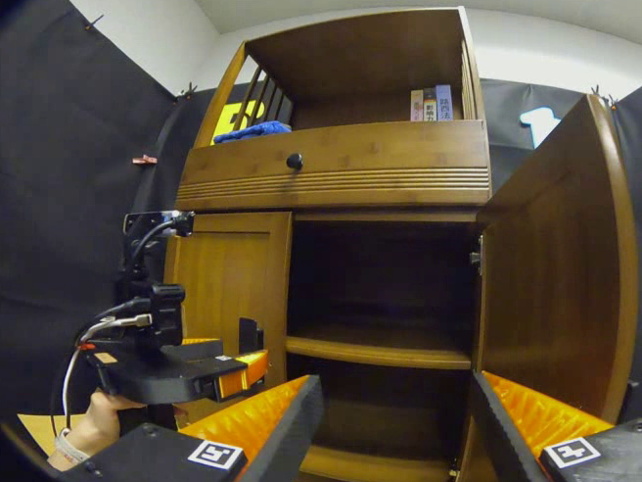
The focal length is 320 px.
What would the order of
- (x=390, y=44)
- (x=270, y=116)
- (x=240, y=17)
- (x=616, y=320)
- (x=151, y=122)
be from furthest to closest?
(x=240, y=17)
(x=151, y=122)
(x=270, y=116)
(x=390, y=44)
(x=616, y=320)

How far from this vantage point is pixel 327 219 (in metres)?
0.469

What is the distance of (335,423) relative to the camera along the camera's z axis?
2.012 feet

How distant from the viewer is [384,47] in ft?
2.275

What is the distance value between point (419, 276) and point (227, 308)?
46.7 centimetres

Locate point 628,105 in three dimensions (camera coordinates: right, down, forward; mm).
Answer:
(1105, -600, 628)

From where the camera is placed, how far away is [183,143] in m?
1.215

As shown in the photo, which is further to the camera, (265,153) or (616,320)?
(265,153)

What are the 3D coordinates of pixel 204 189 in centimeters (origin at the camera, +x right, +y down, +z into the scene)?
(-23.0, -10.8, 57.0)

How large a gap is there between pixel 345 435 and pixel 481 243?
1.778 ft

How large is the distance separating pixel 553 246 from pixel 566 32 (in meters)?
2.367

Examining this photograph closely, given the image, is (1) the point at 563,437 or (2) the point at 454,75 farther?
(2) the point at 454,75

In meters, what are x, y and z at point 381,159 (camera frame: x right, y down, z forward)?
(0.085, -0.137, 0.441)

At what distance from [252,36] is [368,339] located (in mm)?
2488

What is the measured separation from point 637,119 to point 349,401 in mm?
1428

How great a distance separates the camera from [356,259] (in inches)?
31.72

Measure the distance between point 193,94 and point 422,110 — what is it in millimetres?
1186

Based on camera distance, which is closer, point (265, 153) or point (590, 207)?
point (590, 207)

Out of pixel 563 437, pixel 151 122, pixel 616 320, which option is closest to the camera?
pixel 563 437

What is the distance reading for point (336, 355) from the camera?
0.437 meters

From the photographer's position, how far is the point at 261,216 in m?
0.504

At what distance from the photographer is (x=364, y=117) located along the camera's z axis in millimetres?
907

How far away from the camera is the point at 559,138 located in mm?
139
